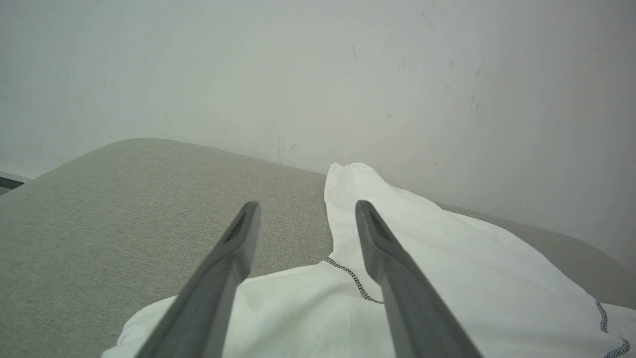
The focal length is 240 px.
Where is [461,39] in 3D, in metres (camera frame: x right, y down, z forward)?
(0.289, -0.268, 0.475)

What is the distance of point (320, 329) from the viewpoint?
196 mm

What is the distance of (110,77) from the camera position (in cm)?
54.7

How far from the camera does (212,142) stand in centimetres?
61.1

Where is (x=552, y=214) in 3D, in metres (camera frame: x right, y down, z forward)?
(0.653, 0.112, 0.649)

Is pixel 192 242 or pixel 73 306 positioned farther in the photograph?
pixel 192 242

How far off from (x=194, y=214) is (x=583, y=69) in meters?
0.783

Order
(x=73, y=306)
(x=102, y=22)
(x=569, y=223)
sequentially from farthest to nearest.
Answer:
(x=569, y=223), (x=102, y=22), (x=73, y=306)

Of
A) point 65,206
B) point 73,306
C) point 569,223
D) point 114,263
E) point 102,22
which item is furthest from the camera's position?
point 569,223

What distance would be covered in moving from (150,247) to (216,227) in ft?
0.205

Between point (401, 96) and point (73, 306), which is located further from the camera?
point (401, 96)

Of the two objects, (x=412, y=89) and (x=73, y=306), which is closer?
(x=73, y=306)

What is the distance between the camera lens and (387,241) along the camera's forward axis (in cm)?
8.2

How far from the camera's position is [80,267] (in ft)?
0.654

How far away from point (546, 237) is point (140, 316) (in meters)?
0.643

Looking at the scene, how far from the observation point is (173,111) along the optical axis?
0.579 metres

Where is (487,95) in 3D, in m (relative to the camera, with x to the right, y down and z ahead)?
(0.372, -0.171, 0.519)

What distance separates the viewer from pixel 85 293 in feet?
0.601

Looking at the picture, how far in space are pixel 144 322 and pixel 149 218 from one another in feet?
0.408

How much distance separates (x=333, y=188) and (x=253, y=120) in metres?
0.295

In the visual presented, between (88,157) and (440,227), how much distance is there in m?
0.528

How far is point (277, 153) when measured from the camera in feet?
2.020

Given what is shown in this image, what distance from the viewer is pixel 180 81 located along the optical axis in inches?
21.44
